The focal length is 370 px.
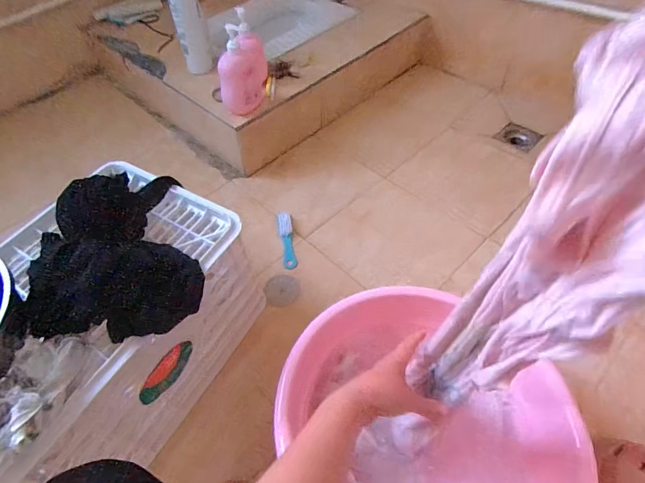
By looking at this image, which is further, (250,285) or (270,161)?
(270,161)

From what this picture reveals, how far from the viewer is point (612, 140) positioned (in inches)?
6.30

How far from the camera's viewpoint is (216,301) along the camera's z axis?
0.623 meters

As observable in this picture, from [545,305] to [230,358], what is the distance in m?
0.606

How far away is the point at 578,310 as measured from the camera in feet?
0.711

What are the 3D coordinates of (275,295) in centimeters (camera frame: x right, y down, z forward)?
(-10.6, 11.9, 81.6)

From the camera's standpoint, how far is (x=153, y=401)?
22.18 inches

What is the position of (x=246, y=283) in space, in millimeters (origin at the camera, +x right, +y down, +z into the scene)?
(-146, 80, 693)

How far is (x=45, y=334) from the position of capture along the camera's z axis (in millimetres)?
442

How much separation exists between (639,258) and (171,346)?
0.549 meters

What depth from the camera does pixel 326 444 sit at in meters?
0.330

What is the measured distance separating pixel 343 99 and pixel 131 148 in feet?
2.308

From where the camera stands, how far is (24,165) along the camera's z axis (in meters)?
0.945

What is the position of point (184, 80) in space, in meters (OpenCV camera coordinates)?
(-0.406, -0.474, 1.055)

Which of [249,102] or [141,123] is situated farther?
[141,123]

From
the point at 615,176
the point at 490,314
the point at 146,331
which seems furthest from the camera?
the point at 146,331

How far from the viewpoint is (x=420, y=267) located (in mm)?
868

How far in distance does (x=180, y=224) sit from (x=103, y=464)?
1.266ft

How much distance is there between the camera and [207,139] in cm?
108.8

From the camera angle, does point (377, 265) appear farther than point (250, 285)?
Yes

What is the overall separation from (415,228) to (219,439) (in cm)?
65.2

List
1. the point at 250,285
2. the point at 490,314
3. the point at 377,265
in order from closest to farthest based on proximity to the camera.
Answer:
the point at 490,314 < the point at 250,285 < the point at 377,265

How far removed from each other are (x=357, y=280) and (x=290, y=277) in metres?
0.149
